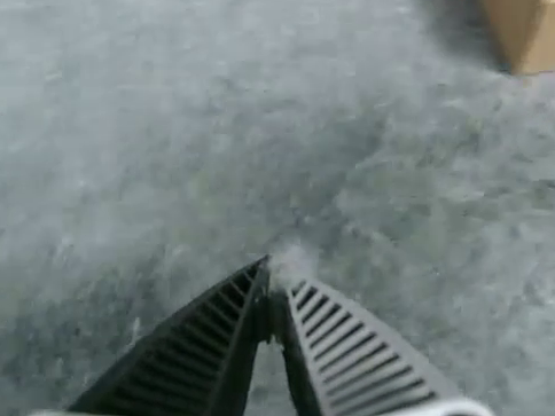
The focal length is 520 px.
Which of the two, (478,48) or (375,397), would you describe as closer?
(375,397)

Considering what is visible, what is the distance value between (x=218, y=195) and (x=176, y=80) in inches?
3.14

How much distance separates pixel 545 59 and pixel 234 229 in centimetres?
17.6

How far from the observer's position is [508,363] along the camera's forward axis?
0.672 ft

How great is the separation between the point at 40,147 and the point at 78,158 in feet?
0.078

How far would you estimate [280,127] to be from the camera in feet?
0.878

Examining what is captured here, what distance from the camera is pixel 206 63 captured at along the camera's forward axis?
294mm

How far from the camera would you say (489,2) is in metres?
0.274

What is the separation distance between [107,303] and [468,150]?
0.183 meters

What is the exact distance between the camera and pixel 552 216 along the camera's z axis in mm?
228

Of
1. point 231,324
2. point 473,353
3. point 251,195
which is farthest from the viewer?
point 251,195

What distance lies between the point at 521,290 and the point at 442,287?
0.032m

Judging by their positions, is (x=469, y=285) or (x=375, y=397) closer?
(x=375, y=397)

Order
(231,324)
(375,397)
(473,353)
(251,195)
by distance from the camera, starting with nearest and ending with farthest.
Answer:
(375,397), (231,324), (473,353), (251,195)

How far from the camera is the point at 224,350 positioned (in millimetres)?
100

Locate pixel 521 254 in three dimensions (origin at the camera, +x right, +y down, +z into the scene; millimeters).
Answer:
(106, 20, 222)

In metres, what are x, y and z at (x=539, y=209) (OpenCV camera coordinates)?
(0.118, 0.001, 0.230)

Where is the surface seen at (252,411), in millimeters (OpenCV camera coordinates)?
(-10, 81, 210)

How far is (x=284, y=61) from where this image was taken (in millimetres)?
287

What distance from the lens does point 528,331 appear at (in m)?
0.209

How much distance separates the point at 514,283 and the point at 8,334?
221 millimetres

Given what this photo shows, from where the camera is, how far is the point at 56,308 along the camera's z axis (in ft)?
0.785
